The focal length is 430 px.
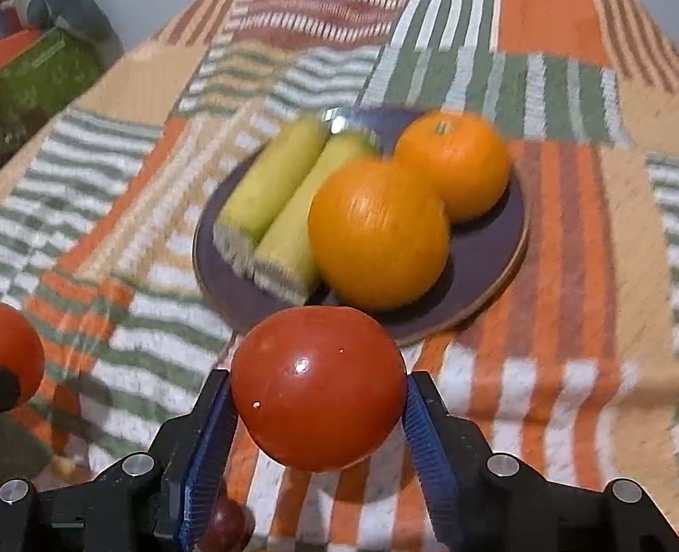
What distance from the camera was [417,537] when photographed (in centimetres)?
13.4

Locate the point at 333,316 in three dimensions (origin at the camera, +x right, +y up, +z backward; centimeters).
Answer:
(-0.2, -1.1, -11.4)

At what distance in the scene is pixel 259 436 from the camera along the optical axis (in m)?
0.105

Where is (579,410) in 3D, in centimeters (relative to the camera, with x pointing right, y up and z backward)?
(9.8, -5.4, -15.0)

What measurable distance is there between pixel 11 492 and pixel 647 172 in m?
0.334

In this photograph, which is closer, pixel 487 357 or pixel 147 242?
pixel 487 357

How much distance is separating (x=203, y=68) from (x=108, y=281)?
276 millimetres

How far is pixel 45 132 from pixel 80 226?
0.460 ft

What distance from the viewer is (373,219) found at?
0.174 metres

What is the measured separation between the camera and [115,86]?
0.393 metres

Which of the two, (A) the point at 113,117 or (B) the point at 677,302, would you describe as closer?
(B) the point at 677,302

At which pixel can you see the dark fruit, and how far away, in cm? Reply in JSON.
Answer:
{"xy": [228, 525], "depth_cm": 13.9}

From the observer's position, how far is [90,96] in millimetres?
380

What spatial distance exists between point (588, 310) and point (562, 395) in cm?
5.7

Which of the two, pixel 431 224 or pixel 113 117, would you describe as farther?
pixel 113 117

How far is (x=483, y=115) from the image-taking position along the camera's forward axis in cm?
30.6

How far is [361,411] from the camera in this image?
10.2 cm

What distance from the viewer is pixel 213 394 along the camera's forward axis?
0.340 ft
